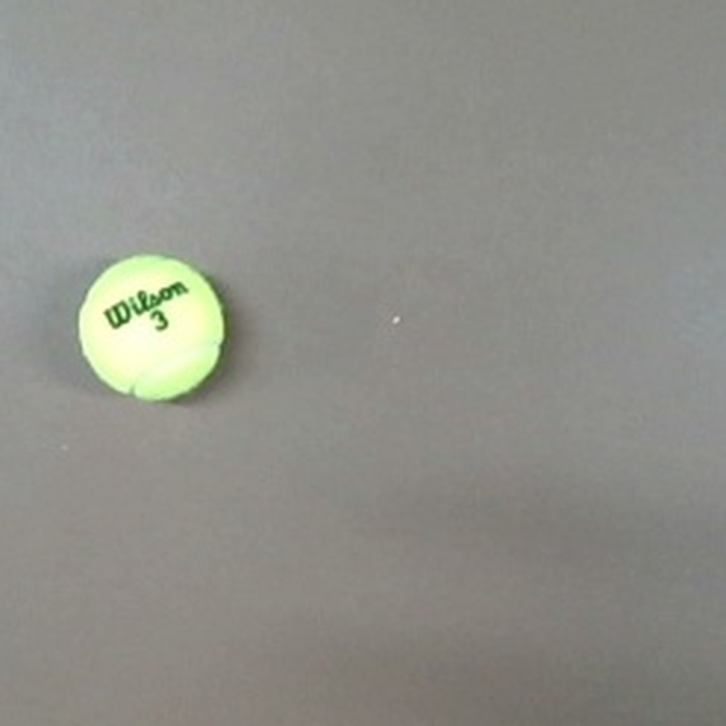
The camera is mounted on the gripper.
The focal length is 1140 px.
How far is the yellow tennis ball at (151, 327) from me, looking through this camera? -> about 521 millimetres
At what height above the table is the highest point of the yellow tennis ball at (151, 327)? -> about 61 millimetres
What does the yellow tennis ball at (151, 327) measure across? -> about 67 millimetres
